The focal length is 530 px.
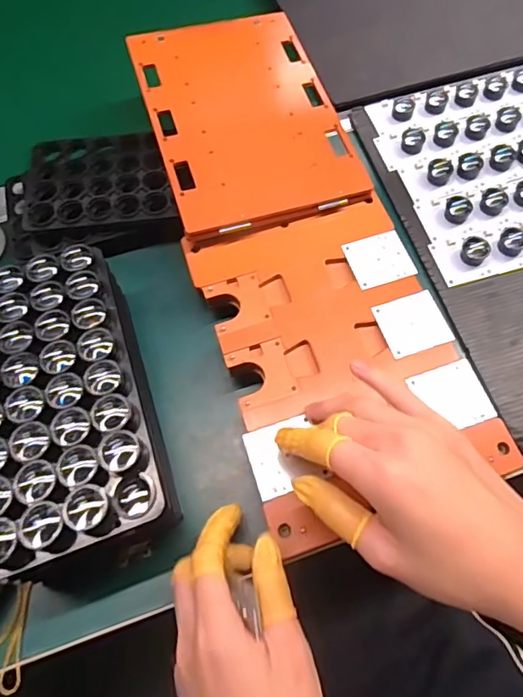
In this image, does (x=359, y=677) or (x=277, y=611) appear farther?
(x=359, y=677)

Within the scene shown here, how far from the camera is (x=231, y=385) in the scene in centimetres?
42.6

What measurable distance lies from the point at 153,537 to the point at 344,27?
62.6cm

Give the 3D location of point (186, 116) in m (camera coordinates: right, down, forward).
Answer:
(-0.066, -0.203, 0.449)

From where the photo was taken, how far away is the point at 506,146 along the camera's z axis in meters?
0.47

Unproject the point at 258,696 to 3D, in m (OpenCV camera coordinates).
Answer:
(-0.001, 0.169, 0.284)

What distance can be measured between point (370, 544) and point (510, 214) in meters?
0.32

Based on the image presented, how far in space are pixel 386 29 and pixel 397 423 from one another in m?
0.58

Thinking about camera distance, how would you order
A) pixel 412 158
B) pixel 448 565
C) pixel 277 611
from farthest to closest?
1. pixel 412 158
2. pixel 277 611
3. pixel 448 565

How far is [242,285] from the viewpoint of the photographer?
41.6cm

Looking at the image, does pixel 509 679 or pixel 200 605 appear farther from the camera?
pixel 509 679

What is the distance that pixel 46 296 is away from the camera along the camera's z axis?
36.1cm

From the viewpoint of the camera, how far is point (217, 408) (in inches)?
16.45

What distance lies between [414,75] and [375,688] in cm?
66.1

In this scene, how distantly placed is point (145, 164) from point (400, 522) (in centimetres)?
35.5

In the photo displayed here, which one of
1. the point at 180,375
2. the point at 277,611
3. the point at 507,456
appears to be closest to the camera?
the point at 277,611

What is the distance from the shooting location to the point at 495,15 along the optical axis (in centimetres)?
59.9

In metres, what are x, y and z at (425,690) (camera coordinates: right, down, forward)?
(0.128, 0.263, 0.444)

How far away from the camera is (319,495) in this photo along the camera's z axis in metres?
0.31

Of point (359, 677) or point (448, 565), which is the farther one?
point (359, 677)

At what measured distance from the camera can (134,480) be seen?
0.33 metres

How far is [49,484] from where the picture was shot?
0.31m

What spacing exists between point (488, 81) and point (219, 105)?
28.2 cm
